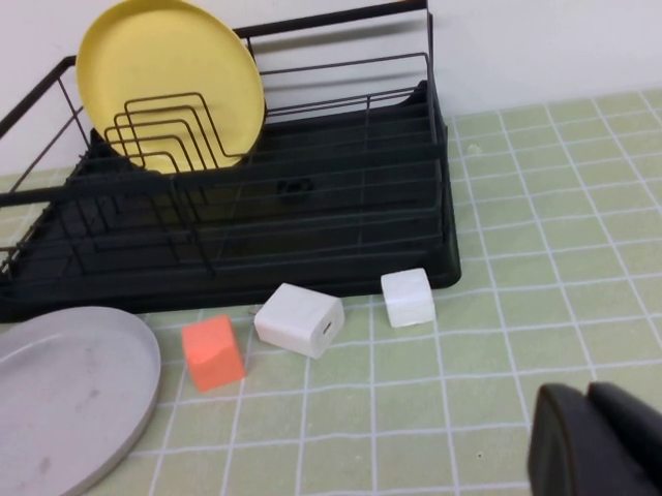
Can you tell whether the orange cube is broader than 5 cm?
nope
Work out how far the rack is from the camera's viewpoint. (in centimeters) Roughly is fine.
61
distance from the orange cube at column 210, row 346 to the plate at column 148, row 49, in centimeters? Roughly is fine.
32
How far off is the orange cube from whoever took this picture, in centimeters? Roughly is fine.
46
